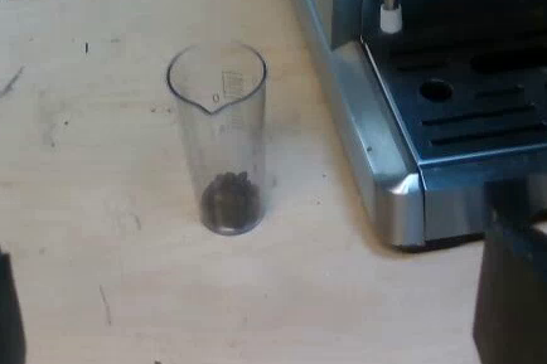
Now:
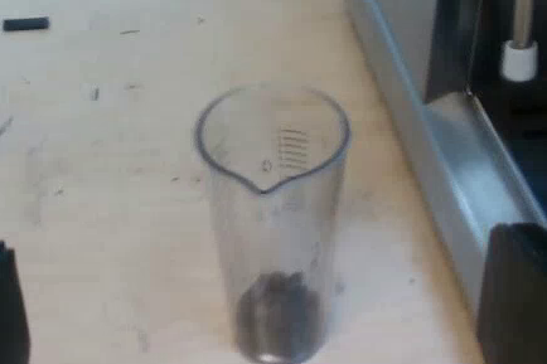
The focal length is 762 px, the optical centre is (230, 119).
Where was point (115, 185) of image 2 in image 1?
[107, 117]
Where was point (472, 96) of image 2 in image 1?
[363, 43]
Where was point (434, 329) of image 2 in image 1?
[336, 205]
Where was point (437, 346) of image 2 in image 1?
[338, 216]
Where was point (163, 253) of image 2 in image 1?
[146, 164]
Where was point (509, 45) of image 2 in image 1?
[382, 8]
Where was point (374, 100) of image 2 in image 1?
[302, 46]
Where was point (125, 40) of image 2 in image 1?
[106, 3]
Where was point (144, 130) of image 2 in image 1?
[126, 74]
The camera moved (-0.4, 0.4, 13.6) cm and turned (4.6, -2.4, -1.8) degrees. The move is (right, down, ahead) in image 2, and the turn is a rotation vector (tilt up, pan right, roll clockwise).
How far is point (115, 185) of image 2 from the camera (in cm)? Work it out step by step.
Same point in image 1: (107, 117)
Lens distortion: small
Without the rotation = (107, 117) rotated by (-4.6, 2.4, 1.8) degrees = (138, 175)
Shift in x = 138 - 115 = 23 px
Pixels from centre = 138 - 230 = -92 px
Depth = (focal length * move right - pixels from centre * move ahead) / shift = (762 * (-0.4) - (-92) * 13.6) / 23 = (-304.8 - (-1251.2)) / 23 = 946.4 / 23 = 41.1 cm
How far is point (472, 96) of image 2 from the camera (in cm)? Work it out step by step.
Same point in image 1: (363, 43)
Lens distortion: small
Without the rotation = (363, 43) rotated by (-4.6, 2.4, 1.8) degrees = (397, 109)
Shift in x = 397 - 472 = -75 px
Pixels from centre = 397 - 230 = 167 px
Depth = (focal length * move right - pixels from centre * move ahead) / shift = (762 * (-0.4) - 167 * 13.6) / (-75) = (-304.8 - 2271.2) / (-75) = -2576 / (-75) = 34.3 cm
